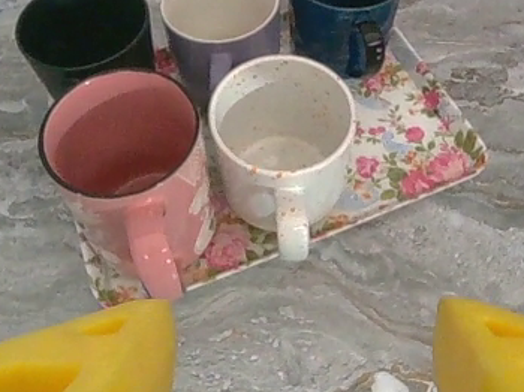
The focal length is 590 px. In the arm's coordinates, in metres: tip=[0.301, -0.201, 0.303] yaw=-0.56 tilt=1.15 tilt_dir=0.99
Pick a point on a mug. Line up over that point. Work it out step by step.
Mug: at (280, 109)
Where the gripper would land: below the image
Offset right in the image ≈ -0.009 m
Offset up in the image ≈ 0.239 m
Image right, in the arm's axes = (cos(yaw), sin(yaw)) = (cos(-0.56), sin(-0.56)) = (0.847, -0.531)
Image up, in the arm's axes = (-sin(yaw), cos(yaw)) = (0.531, 0.847)
Move = offset right * image right + offset up * image up = -0.009 * (0.847, -0.531) + 0.239 * (0.531, 0.847) = (0.119, 0.207) m
Target = tip + move = (0.301, -0.201) + (0.119, 0.207) = (0.420, 0.006) m
Distance to move = sqrt(0.119^2 + 0.207^2) = 0.239 m
Already lined up (within 0.02 m)? 0.239 >= 0.02, so no
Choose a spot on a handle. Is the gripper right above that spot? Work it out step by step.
Handle: at (291, 201)
Where the gripper would land: below the image
Offset right in the image ≈ -0.001 m
Offset up in the image ≈ 0.143 m
Image right, in the arm's axes = (cos(yaw), sin(yaw)) = (cos(-0.56), sin(-0.56)) = (0.847, -0.531)
Image up, in the arm's axes = (-sin(yaw), cos(yaw)) = (0.531, 0.847)
Move = offset right * image right + offset up * image up = -0.001 * (0.847, -0.531) + 0.143 * (0.531, 0.847) = (0.075, 0.122) m
Target = tip + move = (0.301, -0.201) + (0.075, 0.122) = (0.376, -0.079) m
Distance to move = sqrt(0.075^2 + 0.122^2) = 0.143 m
Lined up (within 0.02 m)? 0.143 >= 0.02, so no
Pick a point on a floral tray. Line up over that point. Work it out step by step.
Floral tray: at (416, 148)
Where the gripper would land: below the image
Offset right in the image ≈ 0.096 m
Offset up in the image ≈ 0.240 m
Image right, in the arm's axes = (cos(yaw), sin(yaw)) = (cos(-0.56), sin(-0.56)) = (0.847, -0.531)
Image up, in the arm's axes = (-sin(yaw), cos(yaw)) = (0.531, 0.847)
Move = offset right * image right + offset up * image up = 0.096 * (0.847, -0.531) + 0.240 * (0.531, 0.847) = (0.209, 0.152) m
Target = tip + move = (0.301, -0.201) + (0.209, 0.152) = (0.510, -0.049) m
Distance to move = sqrt(0.209^2 + 0.152^2) = 0.258 m
Already lined up (within 0.02 m)? 0.258 >= 0.02, so no
